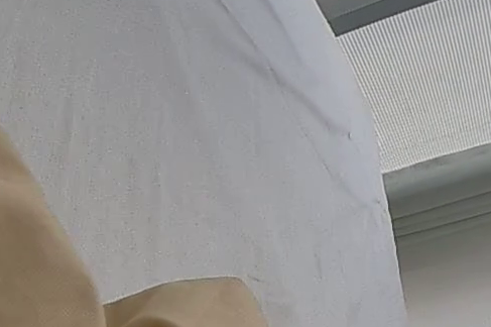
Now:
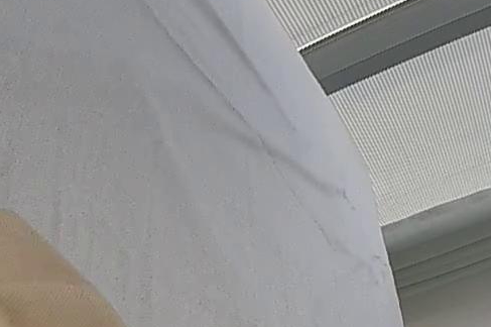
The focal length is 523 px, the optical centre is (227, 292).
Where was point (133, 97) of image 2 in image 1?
[146, 9]
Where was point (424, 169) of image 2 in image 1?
[428, 119]
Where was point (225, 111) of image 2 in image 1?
[235, 36]
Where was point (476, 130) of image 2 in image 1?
[483, 84]
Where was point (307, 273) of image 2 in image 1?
[308, 205]
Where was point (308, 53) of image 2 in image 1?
out of view
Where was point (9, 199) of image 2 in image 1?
[22, 92]
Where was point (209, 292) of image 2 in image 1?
[214, 209]
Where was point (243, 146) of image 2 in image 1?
[252, 73]
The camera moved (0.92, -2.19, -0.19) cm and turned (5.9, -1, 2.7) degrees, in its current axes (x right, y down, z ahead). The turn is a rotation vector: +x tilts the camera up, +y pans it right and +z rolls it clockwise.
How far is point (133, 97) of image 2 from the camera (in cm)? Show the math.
Same point in image 1: (146, 9)
Lens distortion: too large to triangulate
Estimated depth ~ 39.6 cm
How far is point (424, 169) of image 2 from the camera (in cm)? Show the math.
Same point in image 1: (428, 119)
Lens distortion: too large to triangulate
Estimated depth ~ 172.3 cm
